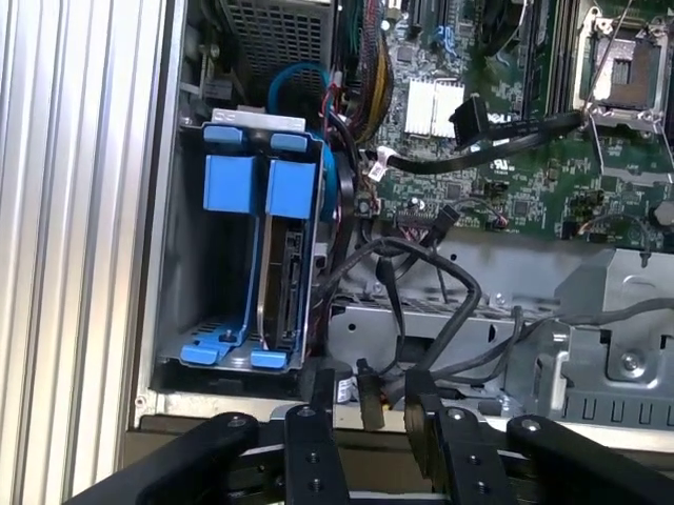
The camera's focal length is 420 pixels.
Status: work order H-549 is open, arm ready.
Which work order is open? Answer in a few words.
H-549
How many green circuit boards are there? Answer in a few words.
Just one
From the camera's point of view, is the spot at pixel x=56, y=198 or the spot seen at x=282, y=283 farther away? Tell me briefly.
Probably the spot at pixel x=56, y=198.
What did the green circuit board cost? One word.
Unknown
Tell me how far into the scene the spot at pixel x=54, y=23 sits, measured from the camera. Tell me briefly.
Estimated at 342 mm.
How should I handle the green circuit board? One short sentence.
Ground yourself first and hold it only by its edges.
